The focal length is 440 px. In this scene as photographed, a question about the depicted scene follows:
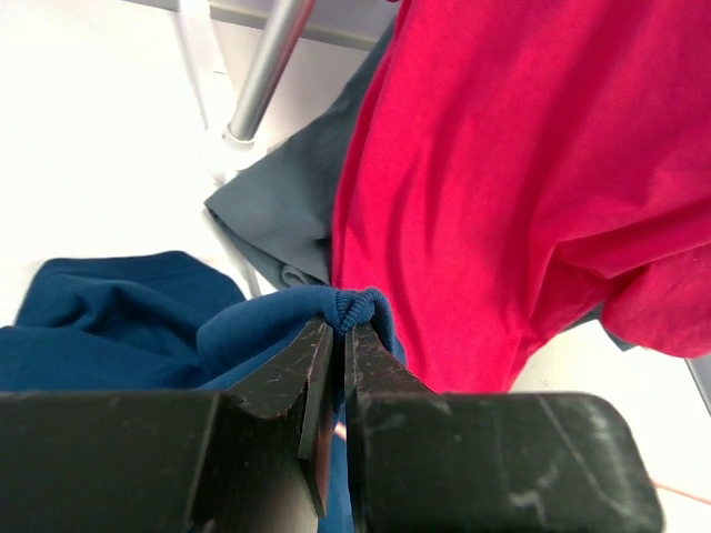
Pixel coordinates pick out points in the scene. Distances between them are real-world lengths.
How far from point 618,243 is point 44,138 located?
456 millimetres

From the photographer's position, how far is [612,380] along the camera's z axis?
537 millimetres

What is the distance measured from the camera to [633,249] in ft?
1.03

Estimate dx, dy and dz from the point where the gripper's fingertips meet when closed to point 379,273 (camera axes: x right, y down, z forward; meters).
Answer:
(0.024, -0.015, 0.230)

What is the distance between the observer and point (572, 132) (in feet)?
1.07

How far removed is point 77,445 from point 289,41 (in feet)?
1.02

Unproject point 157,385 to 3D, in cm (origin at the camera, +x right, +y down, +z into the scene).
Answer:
(-13.3, 7.4, 28.4)

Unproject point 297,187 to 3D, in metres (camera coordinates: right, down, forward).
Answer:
(-0.060, -0.083, 0.423)

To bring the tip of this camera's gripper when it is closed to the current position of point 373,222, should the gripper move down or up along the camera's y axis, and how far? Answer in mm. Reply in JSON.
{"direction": "up", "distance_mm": 60}

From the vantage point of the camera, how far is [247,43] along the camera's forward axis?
1.584 ft

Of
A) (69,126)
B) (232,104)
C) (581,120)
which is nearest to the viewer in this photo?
(581,120)

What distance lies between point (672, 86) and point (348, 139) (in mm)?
287

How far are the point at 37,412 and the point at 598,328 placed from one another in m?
0.63

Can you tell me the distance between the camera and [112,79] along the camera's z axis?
1.289 ft

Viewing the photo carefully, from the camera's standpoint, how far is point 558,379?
495mm

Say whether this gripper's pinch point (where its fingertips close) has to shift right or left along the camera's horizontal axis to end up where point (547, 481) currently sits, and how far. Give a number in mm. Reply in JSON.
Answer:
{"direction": "right", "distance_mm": 19}

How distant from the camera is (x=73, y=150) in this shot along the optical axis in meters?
0.35

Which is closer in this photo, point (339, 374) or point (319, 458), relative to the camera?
point (319, 458)

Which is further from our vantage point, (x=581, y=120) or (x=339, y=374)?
(x=581, y=120)

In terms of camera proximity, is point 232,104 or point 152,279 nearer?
point 152,279

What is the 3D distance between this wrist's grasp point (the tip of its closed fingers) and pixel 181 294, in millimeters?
222

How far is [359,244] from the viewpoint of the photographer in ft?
1.26

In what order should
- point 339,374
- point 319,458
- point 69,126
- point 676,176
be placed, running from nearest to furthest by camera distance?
point 319,458 → point 339,374 → point 676,176 → point 69,126

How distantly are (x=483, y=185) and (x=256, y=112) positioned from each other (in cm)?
19.7

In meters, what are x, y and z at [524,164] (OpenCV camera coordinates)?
(0.136, -0.088, 0.354)

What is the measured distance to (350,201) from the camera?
1.278ft

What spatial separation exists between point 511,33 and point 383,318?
27.1 cm
